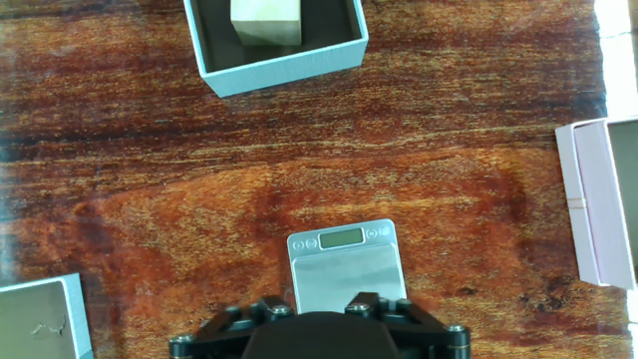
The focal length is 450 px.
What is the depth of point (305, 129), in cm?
45.6
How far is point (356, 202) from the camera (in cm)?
45.3
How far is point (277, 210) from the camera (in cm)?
45.2
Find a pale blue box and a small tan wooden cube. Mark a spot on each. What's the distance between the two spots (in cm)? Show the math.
Pale blue box: at (255, 74), depth ≈ 40.6 cm
Small tan wooden cube: at (266, 19), depth ≈ 39.5 cm
Offset across the image ≈ 4.6 cm
Depth offset = 40.6 − 39.5 = 1.1 cm
Straight-line distance = √(offset across the image² + depth offset²) = √(4.6² + 1.1²) = 4.7 cm
